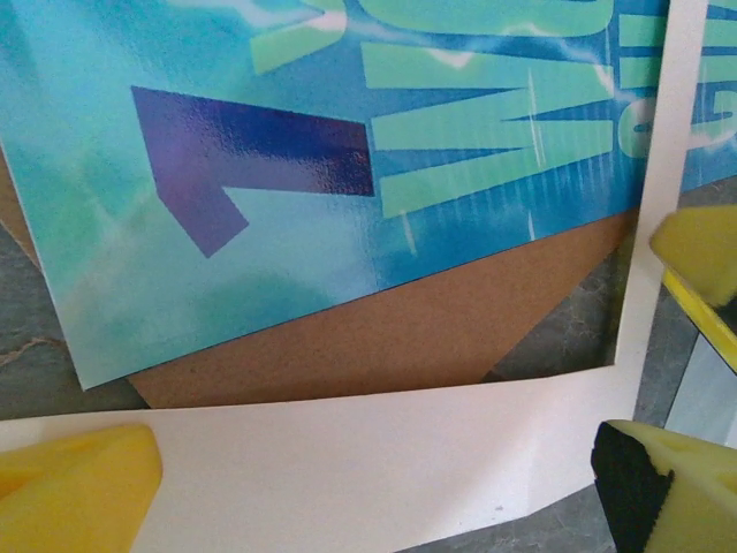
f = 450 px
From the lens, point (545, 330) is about 0.163 meters away.
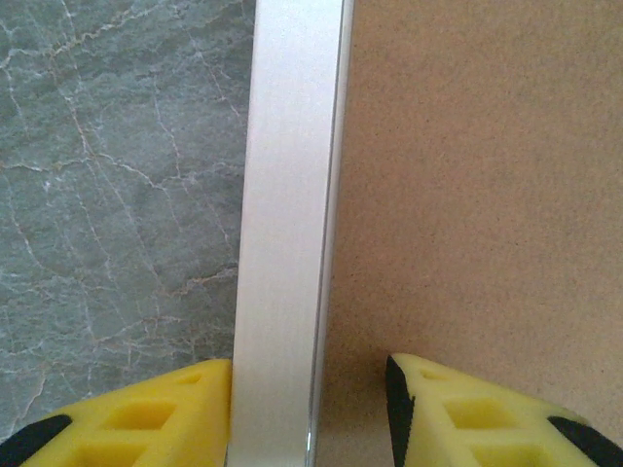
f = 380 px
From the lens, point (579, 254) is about 0.115 meters away.
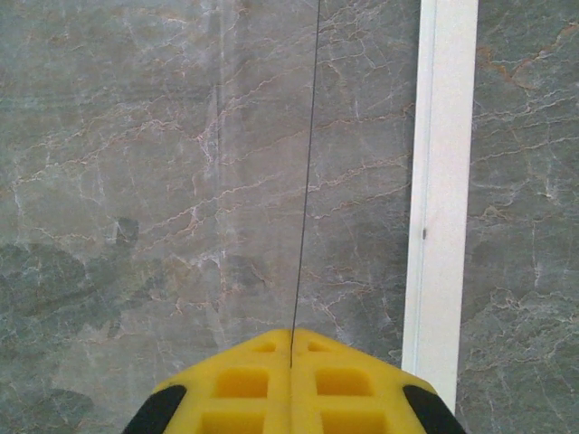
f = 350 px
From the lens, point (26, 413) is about 0.245 meters away.
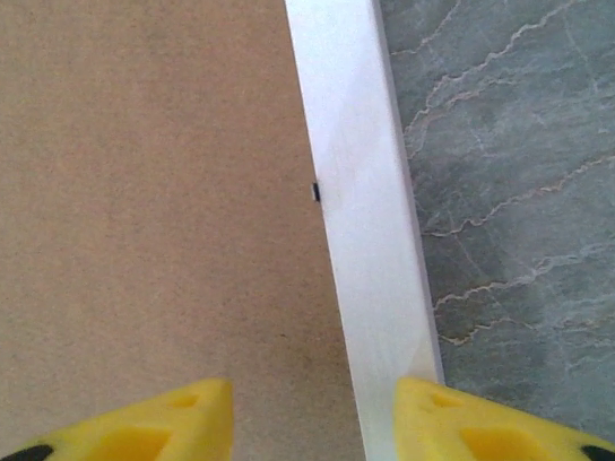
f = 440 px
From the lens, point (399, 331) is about 0.108 meters away.
